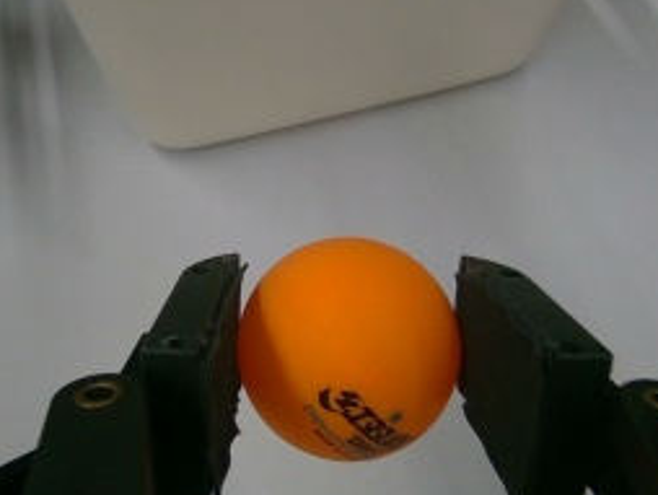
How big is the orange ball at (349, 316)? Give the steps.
Real span ≈ 3.5 cm
Edges: (349, 237), (349, 460)
Span in pixels = 460 - 237 = 223 px
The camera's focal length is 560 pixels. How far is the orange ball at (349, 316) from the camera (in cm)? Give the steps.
Distance from the camera = focal length · real span / span in pixels = 560 · 3.5 / 223 = 8.8 cm
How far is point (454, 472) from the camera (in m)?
0.245
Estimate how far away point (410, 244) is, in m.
0.292
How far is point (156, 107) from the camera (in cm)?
27.1
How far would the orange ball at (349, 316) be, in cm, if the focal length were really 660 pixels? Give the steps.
Distance from the camera = focal length · real span / span in pixels = 660 · 3.5 / 223 = 10.4 cm
